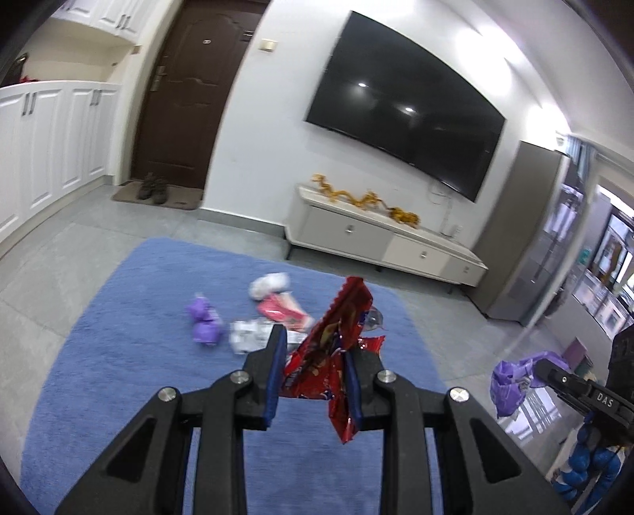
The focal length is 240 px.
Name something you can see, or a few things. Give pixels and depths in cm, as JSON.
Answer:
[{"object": "blue rug", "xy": [159, 357], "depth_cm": 23.7}, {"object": "red snack wrapper", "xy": [333, 349], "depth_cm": 10.0}, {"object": "dark television", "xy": [404, 103], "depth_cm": 124.5}, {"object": "low cabinet", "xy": [381, 242], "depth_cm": 153.8}]

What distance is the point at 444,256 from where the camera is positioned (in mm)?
1705

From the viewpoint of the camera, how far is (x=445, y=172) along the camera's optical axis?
1555mm

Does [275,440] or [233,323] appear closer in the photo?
[275,440]

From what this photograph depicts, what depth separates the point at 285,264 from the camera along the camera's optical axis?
0.505 metres

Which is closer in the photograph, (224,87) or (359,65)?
(359,65)

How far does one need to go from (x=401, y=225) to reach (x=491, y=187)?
1.160m

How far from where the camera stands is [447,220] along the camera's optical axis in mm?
1867

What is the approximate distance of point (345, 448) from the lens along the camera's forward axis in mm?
220

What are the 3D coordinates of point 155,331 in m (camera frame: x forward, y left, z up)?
(0.264, 0.208, -0.086)

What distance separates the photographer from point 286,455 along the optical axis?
197 millimetres

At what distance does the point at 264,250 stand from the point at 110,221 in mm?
1080

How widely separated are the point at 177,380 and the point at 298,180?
1.481m

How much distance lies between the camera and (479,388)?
1.018 meters

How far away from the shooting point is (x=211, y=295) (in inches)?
14.19

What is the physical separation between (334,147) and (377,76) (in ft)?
1.883

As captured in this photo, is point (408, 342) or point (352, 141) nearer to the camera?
point (408, 342)

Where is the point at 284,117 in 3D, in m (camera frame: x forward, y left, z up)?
(1.289, 0.181, 0.918)
